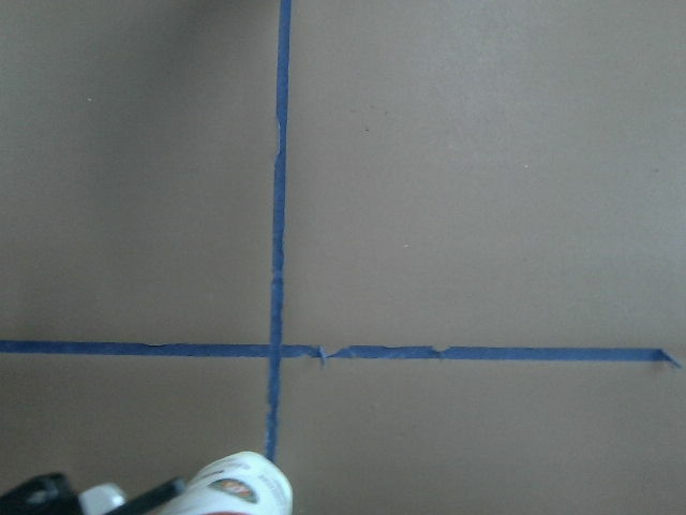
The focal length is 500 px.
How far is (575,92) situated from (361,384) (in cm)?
30.6

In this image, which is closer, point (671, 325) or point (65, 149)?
point (671, 325)

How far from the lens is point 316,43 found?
17.27 inches

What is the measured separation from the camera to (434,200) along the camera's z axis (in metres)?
0.414

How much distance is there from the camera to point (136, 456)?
385mm

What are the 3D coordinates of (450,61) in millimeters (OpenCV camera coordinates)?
(93, -170, 433)

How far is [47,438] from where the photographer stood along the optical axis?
1.277 feet

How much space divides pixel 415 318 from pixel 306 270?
97mm

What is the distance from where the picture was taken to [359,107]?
1.404 ft

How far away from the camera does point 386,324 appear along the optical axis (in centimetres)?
39.8

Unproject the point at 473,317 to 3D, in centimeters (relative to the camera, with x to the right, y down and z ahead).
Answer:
(10.3, 4.9, 39.8)

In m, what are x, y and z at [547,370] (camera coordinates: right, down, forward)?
(0.160, 0.090, 0.390)

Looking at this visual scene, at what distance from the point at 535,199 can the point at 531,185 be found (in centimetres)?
1.2

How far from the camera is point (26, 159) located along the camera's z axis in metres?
0.427

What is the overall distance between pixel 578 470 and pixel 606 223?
0.196 m

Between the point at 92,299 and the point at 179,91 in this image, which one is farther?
the point at 179,91

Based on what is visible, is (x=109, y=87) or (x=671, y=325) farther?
(x=109, y=87)

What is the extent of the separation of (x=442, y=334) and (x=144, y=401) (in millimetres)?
242

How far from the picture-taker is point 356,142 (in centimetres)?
42.3

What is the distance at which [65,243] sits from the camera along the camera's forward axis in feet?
1.360
